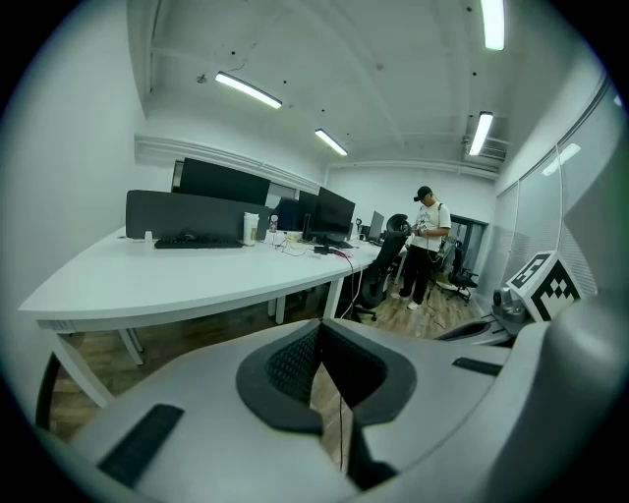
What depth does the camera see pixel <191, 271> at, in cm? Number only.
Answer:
40.3
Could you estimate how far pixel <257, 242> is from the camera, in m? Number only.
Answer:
1.003
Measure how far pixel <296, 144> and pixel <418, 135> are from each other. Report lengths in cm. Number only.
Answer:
321.6
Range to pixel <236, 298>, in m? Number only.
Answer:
0.373
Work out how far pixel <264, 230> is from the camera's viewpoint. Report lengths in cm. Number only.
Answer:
100.7
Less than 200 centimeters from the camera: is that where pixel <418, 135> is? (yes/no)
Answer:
No
